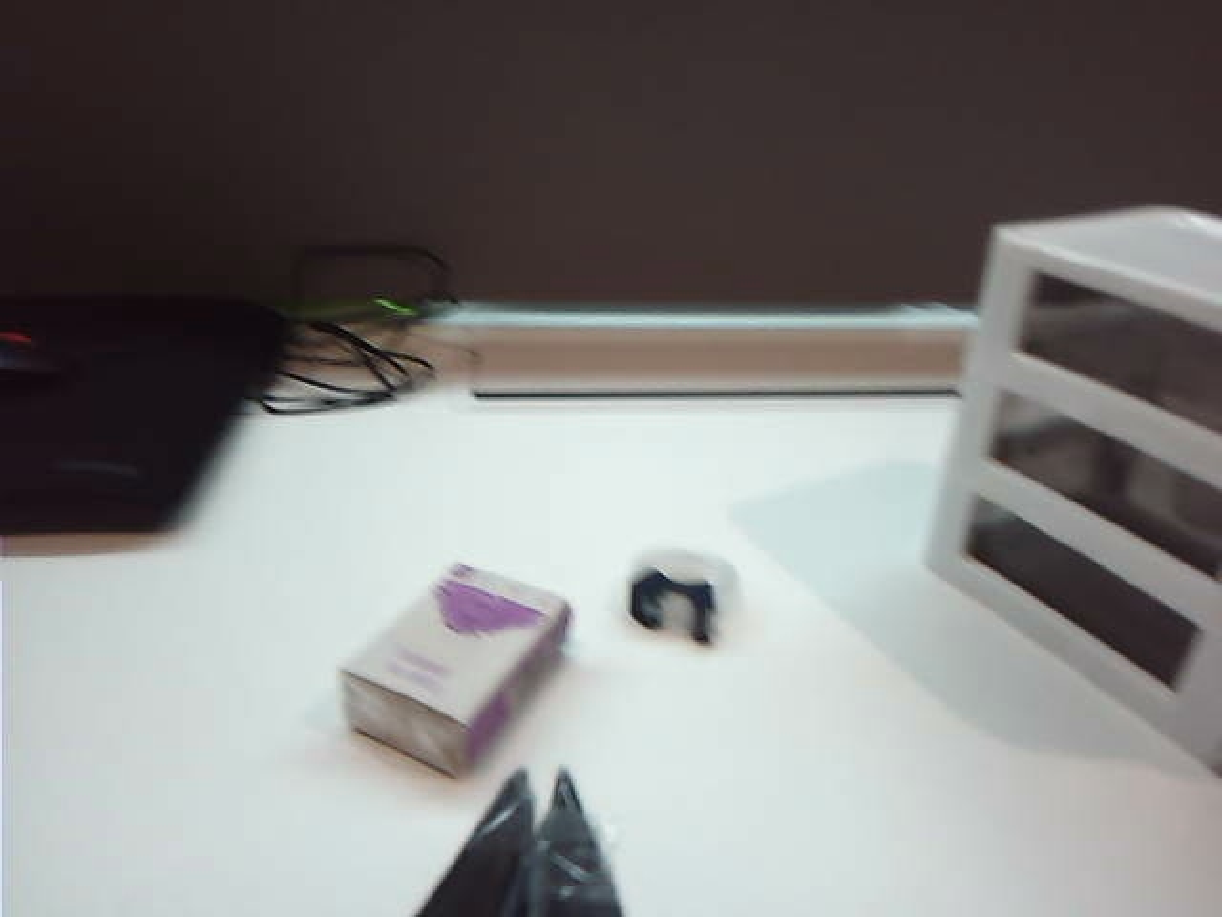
Operator: How wide must the gripper open to fit around the white-and-purple box seen at (434, 688) (inches)? Number only.
Robot: 3.0
Operator: How far does the white-and-purple box seen at (434, 688) lie from the point of view of this shot (inches)? Number only.
Robot: 11.5
